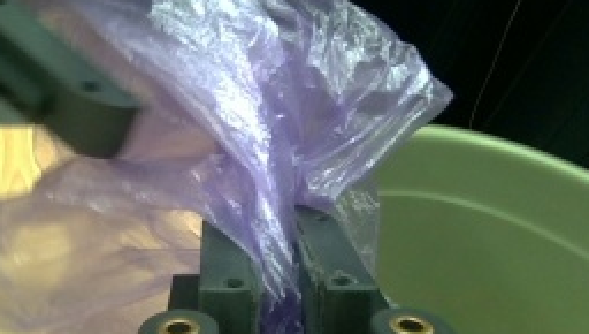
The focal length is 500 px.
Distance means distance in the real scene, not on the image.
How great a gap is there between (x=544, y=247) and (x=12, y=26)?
23.4cm

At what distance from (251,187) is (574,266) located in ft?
0.643

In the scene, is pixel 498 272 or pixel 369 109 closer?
pixel 369 109

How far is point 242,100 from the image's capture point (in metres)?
0.103

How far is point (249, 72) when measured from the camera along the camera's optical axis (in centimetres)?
10.8

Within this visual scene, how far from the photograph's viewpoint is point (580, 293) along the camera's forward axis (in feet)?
0.784

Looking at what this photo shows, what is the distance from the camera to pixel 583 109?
55.32 inches

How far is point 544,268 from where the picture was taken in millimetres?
244

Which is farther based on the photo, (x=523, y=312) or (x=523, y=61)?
(x=523, y=61)

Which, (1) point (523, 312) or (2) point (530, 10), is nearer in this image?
(1) point (523, 312)

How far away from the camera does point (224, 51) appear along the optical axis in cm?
10.9

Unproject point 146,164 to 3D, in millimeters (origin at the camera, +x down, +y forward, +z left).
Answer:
(-1, 124, 38)

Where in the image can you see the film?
(277,58)

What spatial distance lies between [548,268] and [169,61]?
210mm

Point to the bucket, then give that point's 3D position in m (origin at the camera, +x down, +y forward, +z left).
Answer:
[518,277], at (0.053, 0.250, -0.105)

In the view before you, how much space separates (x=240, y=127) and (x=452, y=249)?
183 millimetres

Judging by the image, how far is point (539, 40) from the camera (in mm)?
1409

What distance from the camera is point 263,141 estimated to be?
0.101 metres

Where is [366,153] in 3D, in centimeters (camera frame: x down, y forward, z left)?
(-0.3, 11.9, -1.6)
